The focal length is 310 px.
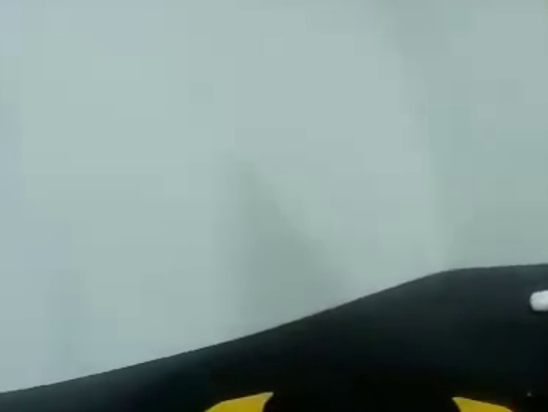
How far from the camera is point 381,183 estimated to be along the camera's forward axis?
721mm

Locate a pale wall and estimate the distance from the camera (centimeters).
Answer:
[176, 143], 52.9 centimeters

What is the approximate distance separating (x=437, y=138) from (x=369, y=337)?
25.99 inches

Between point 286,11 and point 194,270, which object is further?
point 286,11

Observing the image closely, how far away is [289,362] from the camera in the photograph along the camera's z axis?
1.088ft

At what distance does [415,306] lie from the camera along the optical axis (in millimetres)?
455

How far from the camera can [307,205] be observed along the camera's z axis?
2.046ft

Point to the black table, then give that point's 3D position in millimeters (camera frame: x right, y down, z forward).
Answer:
(369,350), at (102, 161, 311)

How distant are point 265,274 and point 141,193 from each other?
0.873ft

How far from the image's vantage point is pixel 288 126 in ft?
2.07

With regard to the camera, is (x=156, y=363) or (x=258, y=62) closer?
(x=156, y=363)

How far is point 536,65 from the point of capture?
1.646ft

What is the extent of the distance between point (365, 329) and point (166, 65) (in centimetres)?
57.3

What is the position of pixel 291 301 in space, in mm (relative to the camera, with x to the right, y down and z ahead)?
(29, 179, 574)

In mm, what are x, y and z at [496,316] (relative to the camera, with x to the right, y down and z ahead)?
(269, 132, 294)

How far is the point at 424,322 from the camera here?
0.36 metres

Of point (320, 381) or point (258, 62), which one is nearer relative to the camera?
point (320, 381)

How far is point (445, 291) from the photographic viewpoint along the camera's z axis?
1.664ft

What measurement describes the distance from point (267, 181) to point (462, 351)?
1.466ft
